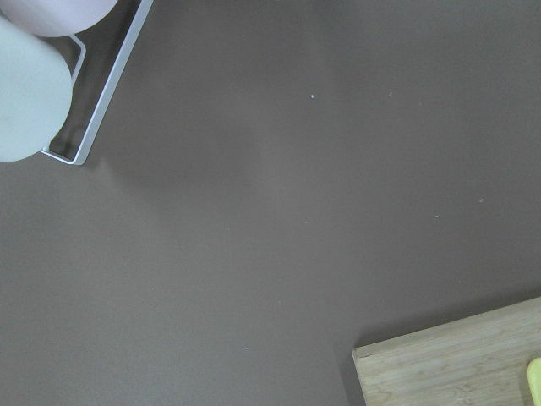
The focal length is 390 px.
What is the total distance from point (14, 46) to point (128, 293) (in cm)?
19.2

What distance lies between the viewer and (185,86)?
30.5 centimetres

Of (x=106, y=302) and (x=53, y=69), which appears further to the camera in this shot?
(x=106, y=302)

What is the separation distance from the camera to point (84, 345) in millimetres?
316

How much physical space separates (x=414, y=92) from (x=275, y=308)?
7.85 inches

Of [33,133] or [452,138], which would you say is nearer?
[33,133]

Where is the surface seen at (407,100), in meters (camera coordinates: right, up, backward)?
(0.105, 0.081, -0.303)

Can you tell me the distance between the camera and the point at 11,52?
18.8cm

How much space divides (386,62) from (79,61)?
234mm

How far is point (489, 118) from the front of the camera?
302 mm

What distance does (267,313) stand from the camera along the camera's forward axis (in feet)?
1.024

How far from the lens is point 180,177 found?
0.308 metres

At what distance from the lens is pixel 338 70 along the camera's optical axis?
302mm

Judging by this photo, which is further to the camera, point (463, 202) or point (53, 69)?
point (463, 202)

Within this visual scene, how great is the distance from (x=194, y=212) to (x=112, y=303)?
0.323 feet

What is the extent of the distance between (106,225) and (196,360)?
0.129 metres

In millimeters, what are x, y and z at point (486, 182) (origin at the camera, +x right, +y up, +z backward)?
(167, 18, -305)

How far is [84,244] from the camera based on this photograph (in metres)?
0.312

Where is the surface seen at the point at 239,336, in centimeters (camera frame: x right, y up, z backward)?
(-2.5, -10.4, -31.3)

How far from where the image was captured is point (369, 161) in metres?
0.305

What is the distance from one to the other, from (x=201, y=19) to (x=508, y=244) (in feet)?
0.970
